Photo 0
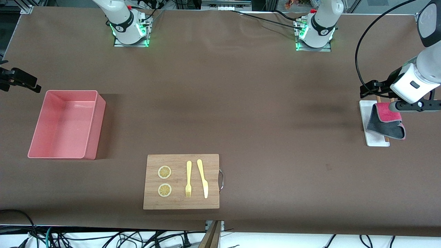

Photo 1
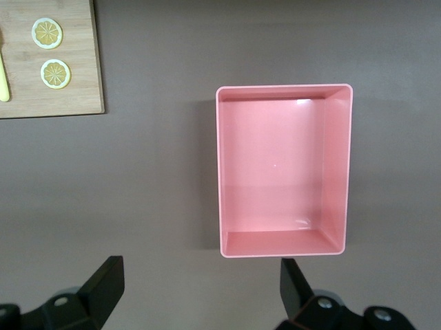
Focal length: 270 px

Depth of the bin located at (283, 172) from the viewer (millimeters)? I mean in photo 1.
592 millimetres
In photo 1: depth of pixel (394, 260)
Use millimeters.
625 millimetres
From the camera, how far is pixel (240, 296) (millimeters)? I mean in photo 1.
639 millimetres
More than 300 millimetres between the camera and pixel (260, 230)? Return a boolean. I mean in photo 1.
true
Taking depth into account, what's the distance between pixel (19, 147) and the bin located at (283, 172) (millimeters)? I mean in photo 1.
582 millimetres
